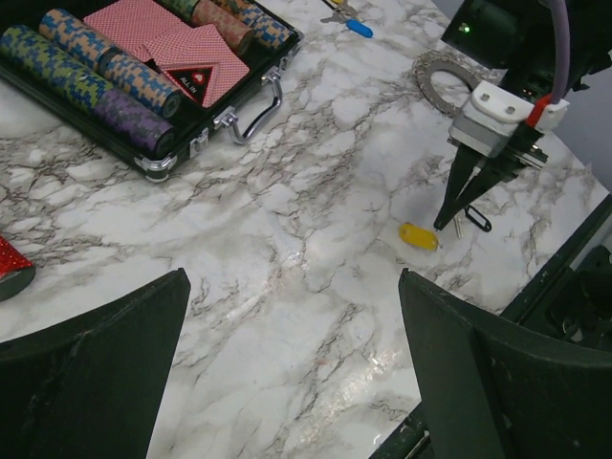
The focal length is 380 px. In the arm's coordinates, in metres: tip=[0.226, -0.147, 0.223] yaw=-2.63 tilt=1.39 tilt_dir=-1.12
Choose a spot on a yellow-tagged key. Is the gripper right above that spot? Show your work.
Yellow-tagged key: at (413, 234)
Where the gripper would land: (223, 368)
Error right in the picture: about 0.205 m
Error up in the picture: about 0.159 m
Picture right, in the arm's axes = (cos(yaw), sin(yaw)) = (cos(-2.63), sin(-2.63)) = (-0.872, -0.490)
Picture up, in the arm's axes = (-sin(yaw), cos(yaw)) = (0.490, -0.872)
Move = error right * picture right + error up * picture up = 0.205 * (-0.872, -0.490) + 0.159 * (0.490, -0.872) = (-0.101, -0.239) m
Target = tip + move = (0.226, -0.147) + (-0.101, -0.239) = (0.125, -0.386) m
Distance to move = sqrt((-0.101)^2 + (-0.239)^2) = 0.259 m
Lined up (within 0.02 m)? 0.259 >= 0.02, so no
